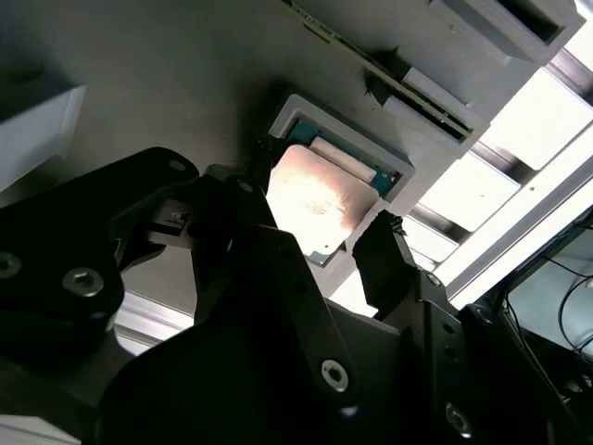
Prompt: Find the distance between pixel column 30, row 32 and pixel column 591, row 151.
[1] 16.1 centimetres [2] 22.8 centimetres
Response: [2] 22.8 centimetres

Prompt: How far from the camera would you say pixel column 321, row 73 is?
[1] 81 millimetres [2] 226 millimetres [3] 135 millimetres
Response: [3] 135 millimetres

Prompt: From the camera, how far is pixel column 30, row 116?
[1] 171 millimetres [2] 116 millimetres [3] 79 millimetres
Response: [2] 116 millimetres

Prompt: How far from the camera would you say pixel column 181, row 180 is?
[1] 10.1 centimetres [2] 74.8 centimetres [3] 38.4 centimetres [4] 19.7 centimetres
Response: [1] 10.1 centimetres

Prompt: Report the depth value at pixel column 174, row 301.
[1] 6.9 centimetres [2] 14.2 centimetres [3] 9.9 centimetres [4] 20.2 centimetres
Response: [4] 20.2 centimetres

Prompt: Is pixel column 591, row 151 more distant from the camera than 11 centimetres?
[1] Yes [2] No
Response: [1] Yes

